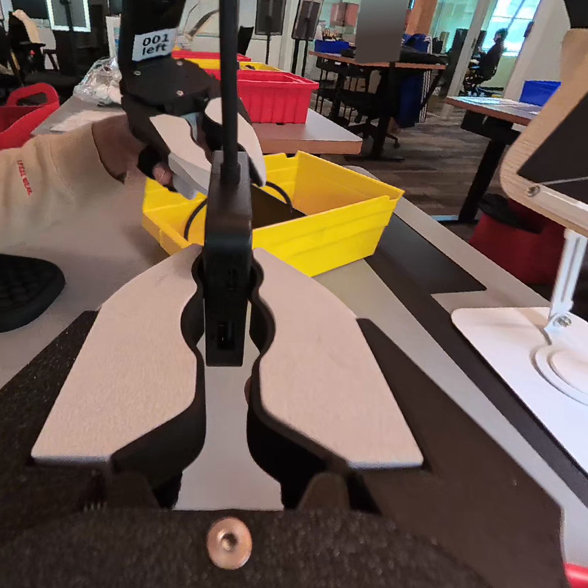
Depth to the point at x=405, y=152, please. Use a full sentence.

The point at x=405, y=152 lies at roughly 399.6 cm from the camera.

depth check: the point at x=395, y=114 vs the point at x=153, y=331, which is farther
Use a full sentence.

When the point at x=395, y=114 and the point at x=153, y=331 are compared by camera distance, the farther is the point at x=395, y=114.

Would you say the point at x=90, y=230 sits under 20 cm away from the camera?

no

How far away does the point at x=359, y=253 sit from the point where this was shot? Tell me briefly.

The point at x=359, y=253 sits 56.5 cm from the camera.

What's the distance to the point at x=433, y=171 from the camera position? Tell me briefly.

The camera depth at the point at x=433, y=171 is 358.1 cm.

